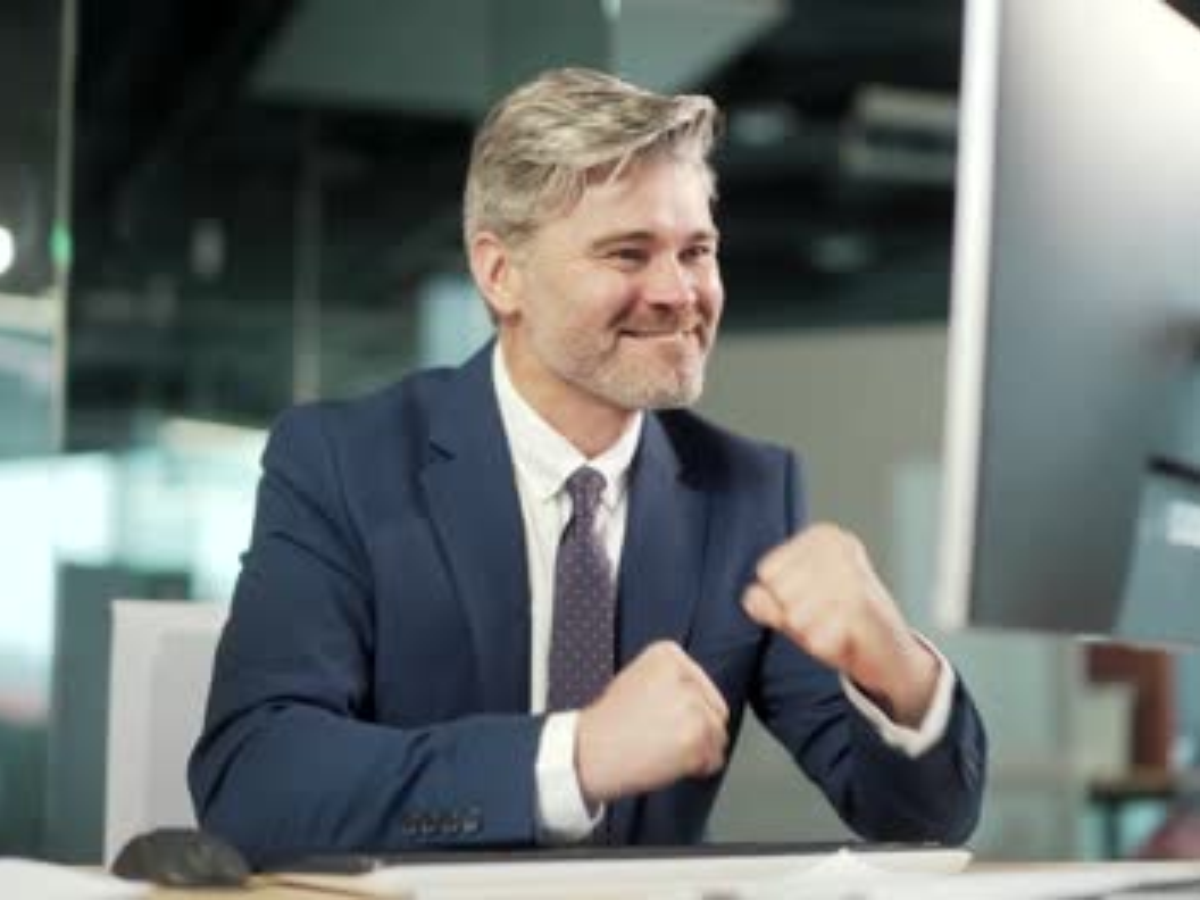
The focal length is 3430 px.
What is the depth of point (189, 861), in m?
1.888
